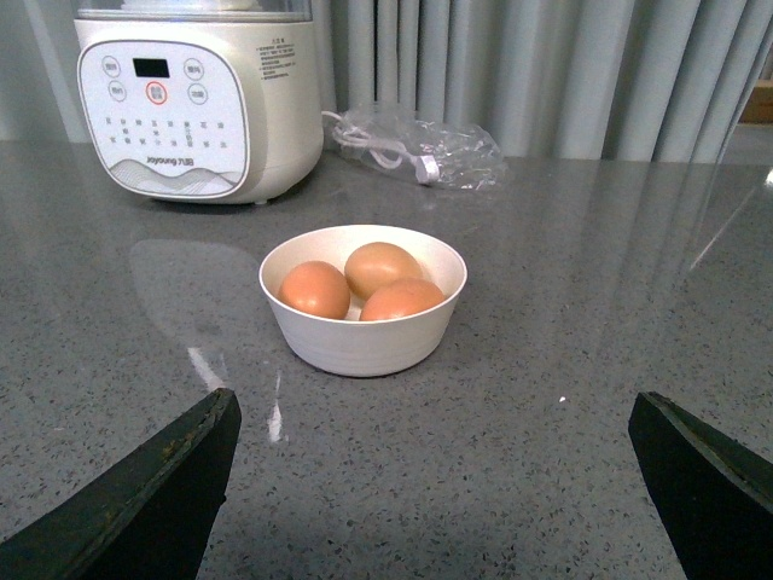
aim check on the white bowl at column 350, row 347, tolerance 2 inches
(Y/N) N
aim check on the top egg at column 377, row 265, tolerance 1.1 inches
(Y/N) N
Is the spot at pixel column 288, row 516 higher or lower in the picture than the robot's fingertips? In the picture, the spot at pixel column 288, row 516 appears lower than the robot's fingertips.
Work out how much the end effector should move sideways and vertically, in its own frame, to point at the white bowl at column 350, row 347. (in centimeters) It's 2.7 centimeters to the left and 7.4 centimeters down.
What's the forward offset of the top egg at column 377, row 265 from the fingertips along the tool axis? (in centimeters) Looks like 18.7 centimeters.
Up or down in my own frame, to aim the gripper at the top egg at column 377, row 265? For pointing at the top egg at column 377, row 265, the required vertical shift in the gripper's frame is down.
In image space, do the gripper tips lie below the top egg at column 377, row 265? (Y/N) Y.
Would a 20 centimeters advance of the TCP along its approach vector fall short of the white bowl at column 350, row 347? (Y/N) N
